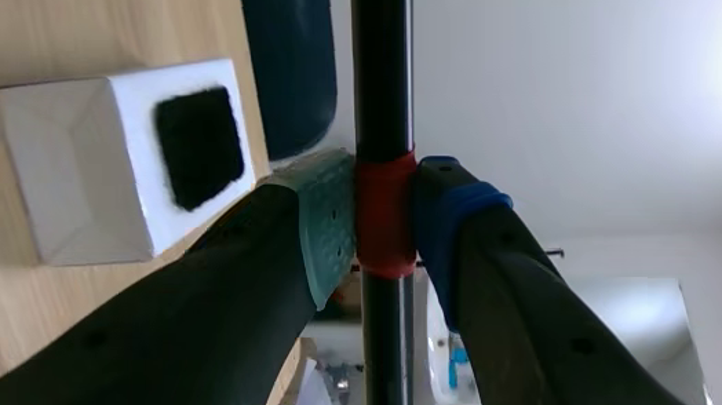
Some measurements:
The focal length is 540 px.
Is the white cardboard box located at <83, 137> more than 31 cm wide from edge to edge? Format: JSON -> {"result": false}
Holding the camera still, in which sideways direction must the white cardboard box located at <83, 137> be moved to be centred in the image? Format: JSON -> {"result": "right"}
